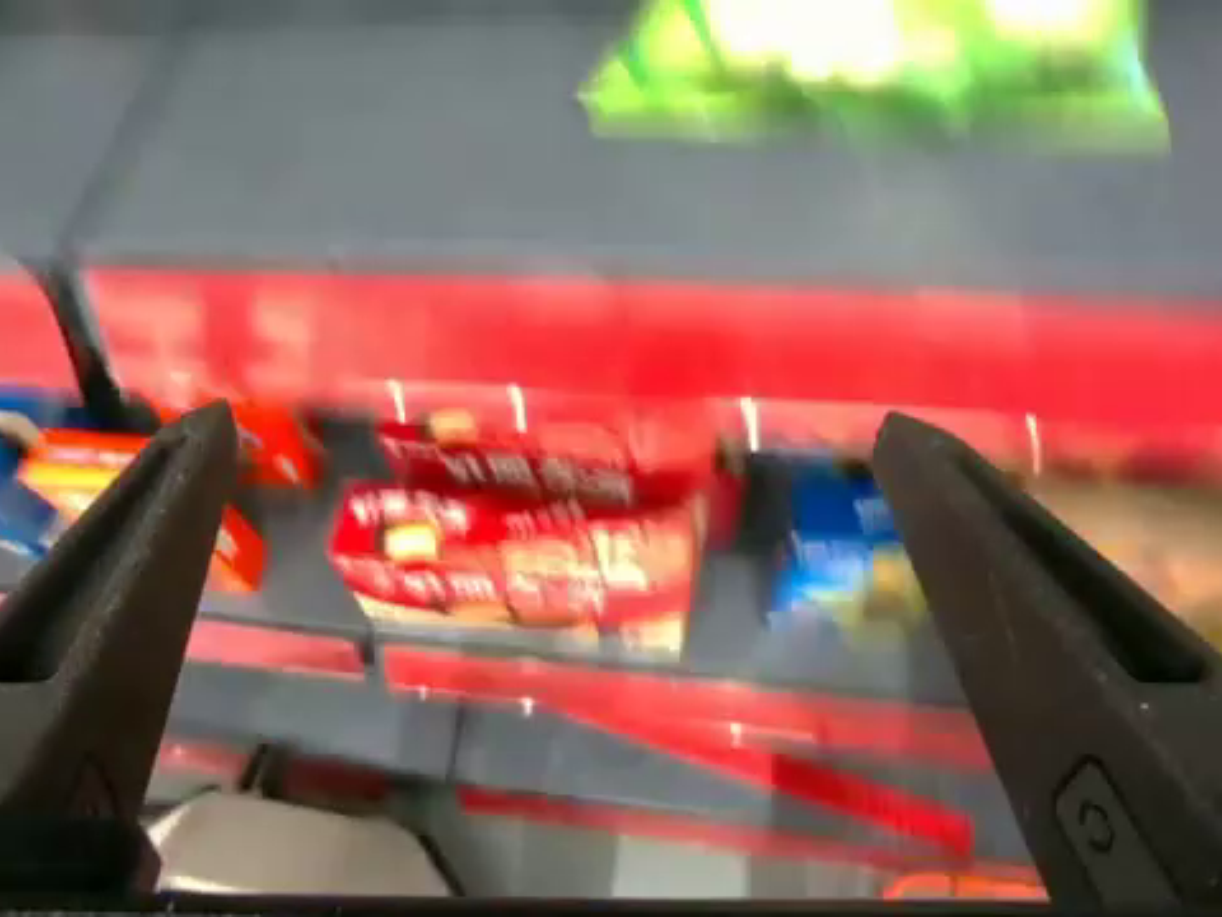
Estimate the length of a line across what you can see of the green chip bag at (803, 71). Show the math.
Actual size ≈ 17.0 cm
Opposite edges: (596, 71), (1144, 71)
Size in pixels = 1144 - 596 = 548 px
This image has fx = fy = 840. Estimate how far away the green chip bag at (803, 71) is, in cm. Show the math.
Distance from the camera = focal length × actual size / size in pixels = 840 × 17.0 / 548 = 26.1 cm
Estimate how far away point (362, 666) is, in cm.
63.3
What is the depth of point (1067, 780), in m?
0.081
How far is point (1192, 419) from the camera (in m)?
0.260
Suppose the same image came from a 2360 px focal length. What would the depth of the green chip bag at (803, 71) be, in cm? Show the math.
Distance from the camera = focal length × actual size / size in pixels = 2360 × 17.0 / 548 = 73.2 cm
